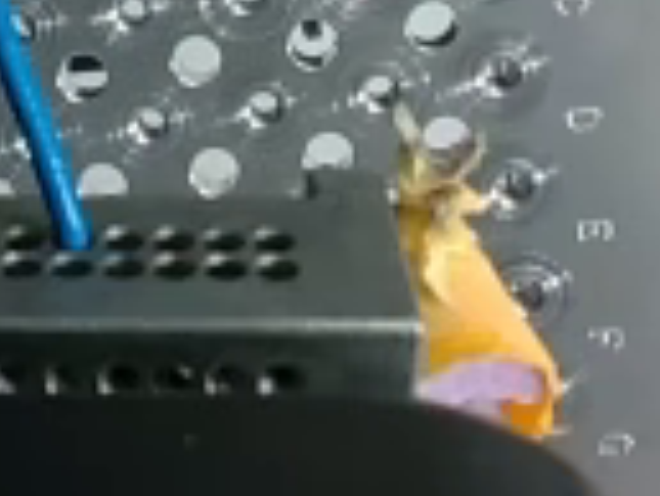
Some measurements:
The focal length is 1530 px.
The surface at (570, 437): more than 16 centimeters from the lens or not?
yes
